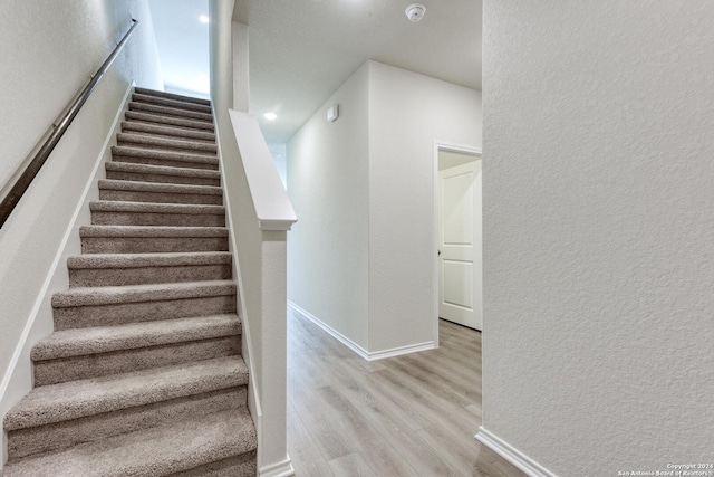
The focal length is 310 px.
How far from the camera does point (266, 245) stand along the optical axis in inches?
51.8

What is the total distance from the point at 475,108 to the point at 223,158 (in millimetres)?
2542

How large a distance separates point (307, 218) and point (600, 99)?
135 inches

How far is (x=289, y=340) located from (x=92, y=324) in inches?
75.3

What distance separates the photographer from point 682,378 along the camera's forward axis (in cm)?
93

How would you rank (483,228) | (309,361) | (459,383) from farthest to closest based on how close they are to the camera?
(309,361) → (459,383) → (483,228)

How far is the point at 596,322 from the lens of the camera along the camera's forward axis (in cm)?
114

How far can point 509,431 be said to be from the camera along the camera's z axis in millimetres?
1458

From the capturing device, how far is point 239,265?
1.91 metres

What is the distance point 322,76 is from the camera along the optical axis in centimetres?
305

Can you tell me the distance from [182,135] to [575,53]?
3348 millimetres

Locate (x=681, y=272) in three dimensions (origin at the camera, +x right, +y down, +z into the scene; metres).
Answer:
(0.96, 0.10, 0.93)

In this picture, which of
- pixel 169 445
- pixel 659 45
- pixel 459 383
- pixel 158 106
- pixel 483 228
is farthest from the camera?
pixel 158 106

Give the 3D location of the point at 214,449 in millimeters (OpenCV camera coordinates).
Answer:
(-573, 850, 1268)

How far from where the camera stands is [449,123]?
3.12 metres

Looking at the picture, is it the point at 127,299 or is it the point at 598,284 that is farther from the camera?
the point at 127,299

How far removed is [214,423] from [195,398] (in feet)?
0.49

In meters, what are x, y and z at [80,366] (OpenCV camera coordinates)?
(-1.27, 0.59, 1.44)

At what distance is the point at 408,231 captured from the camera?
2.92m

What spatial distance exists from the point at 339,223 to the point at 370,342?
1228 millimetres

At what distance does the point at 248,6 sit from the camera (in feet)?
6.86

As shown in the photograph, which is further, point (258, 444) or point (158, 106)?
point (158, 106)

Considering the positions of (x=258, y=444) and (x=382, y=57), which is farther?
(x=382, y=57)
